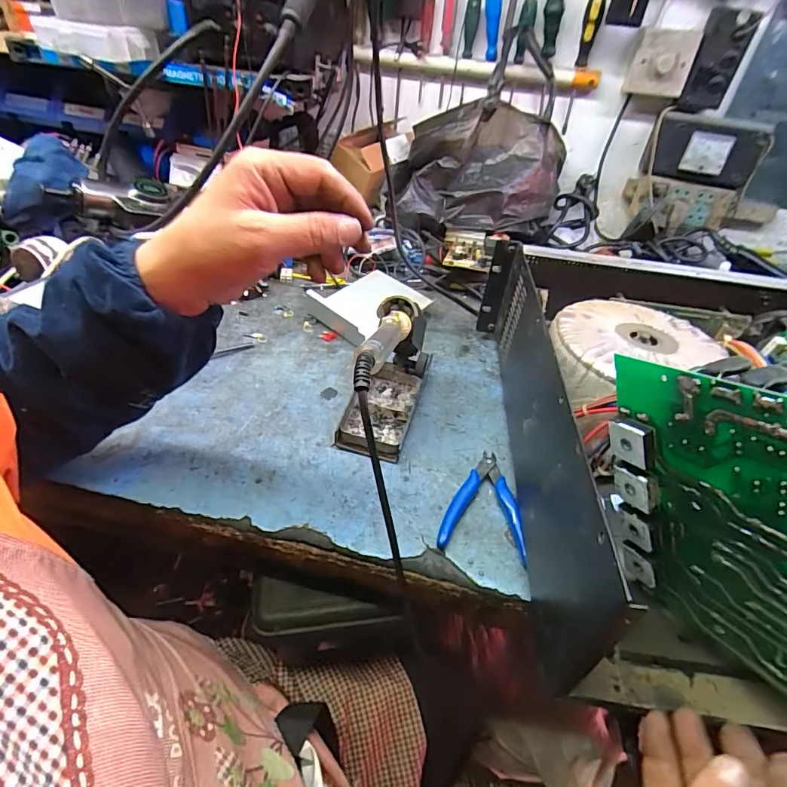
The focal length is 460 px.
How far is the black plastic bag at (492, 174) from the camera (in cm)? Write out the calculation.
Edge pixels: (407, 161), (565, 161)
Physical size across the line of sight ≈ 28.1 cm
Size in the image = 565 - 407 = 158 px
Distance from the camera = focal length * physical size / size in the image = 460 * 28.1 / 158 = 81.8 cm
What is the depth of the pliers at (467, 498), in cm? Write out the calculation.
Edge pixels: (484, 453), (525, 567)
Physical size across the line of sight ≈ 11.5 cm
Size in the image = sqrt((525 - 484)^2 + (567 - 453)^2) = 121 px
Distance from the camera = focal length * physical size / size in the image = 460 * 11.5 / 121 = 43.7 cm
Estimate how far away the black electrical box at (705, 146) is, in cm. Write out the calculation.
Edge pixels: (657, 130), (771, 148)
Physical size across the line of sight ≈ 19.6 cm
Size in the image = sqrt((771 - 657)^2 + (148 - 130)^2) = 115 px
Distance from the camera = focal length * physical size / size in the image = 460 * 19.6 / 115 = 78.4 cm
